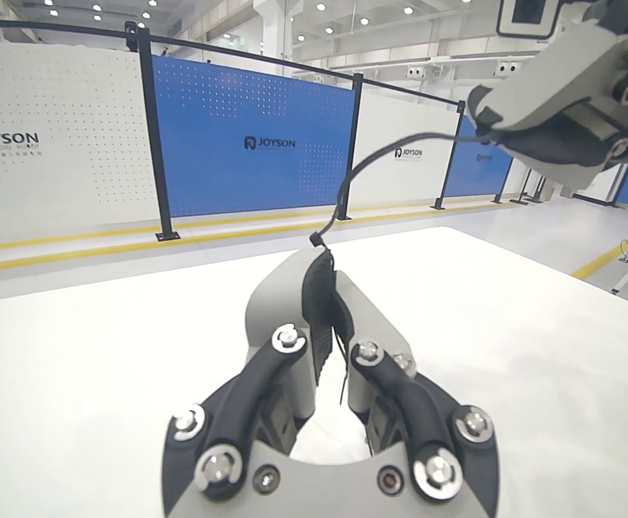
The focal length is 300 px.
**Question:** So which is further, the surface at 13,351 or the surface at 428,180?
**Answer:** The surface at 428,180

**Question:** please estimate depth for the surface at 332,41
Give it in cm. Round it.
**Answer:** 545 cm

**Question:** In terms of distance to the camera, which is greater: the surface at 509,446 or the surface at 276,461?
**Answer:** The surface at 509,446

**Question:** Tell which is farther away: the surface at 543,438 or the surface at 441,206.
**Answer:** The surface at 441,206

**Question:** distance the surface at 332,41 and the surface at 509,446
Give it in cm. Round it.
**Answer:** 667 cm

